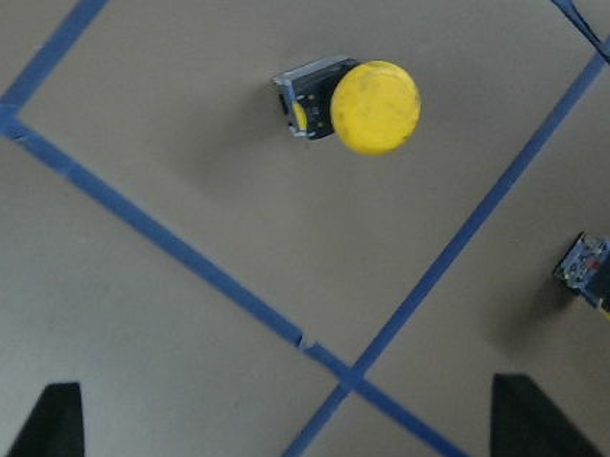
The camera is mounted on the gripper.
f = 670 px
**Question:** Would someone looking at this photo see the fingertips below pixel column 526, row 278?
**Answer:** Yes.

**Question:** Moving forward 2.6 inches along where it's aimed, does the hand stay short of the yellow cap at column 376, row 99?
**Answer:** Yes.

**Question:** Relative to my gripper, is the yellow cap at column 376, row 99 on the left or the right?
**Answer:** Right.

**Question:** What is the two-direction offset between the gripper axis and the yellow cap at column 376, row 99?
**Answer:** Right 1.8 inches; up 2.6 inches.

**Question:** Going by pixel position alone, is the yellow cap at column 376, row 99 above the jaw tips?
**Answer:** Yes.

